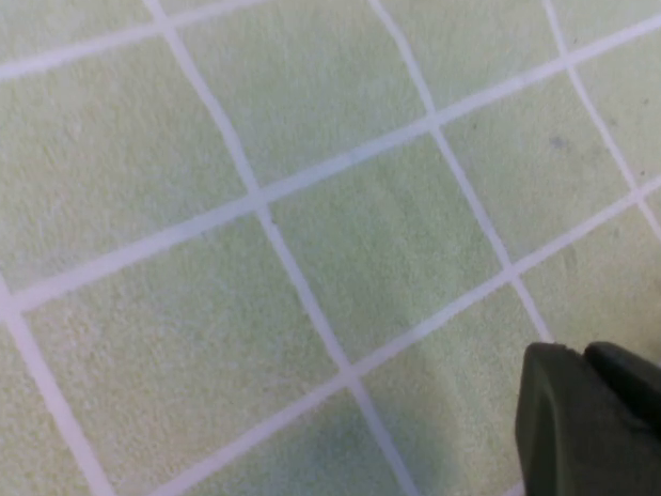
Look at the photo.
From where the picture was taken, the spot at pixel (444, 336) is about 137 millimetres away.
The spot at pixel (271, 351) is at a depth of 122 millimetres.
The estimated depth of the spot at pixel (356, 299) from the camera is 132 millimetres.
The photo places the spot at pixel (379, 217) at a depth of 138 millimetres.
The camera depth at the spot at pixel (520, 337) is 145 millimetres.
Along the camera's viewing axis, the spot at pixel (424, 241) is 141 millimetres out.
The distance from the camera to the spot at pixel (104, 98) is 126 millimetres.
